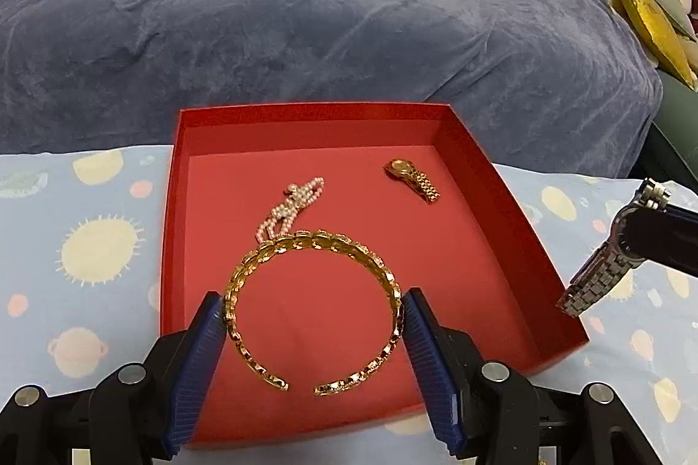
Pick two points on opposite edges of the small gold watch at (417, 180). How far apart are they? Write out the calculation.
Actual span ≈ 5.3 cm
Edges: (389, 161), (440, 197)
Span in pixels = √((440 - 389)² + (197 - 161)²) = 62 px
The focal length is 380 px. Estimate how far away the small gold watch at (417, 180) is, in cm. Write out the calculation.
Distance from the camera = focal length · actual span / span in pixels = 380 · 5.3 / 62 = 32.5 cm
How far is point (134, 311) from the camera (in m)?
0.217
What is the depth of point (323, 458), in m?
0.174
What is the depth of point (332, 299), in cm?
24.3
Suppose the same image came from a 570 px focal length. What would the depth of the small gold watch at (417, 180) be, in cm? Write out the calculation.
Distance from the camera = focal length · actual span / span in pixels = 570 · 5.3 / 62 = 48.7 cm
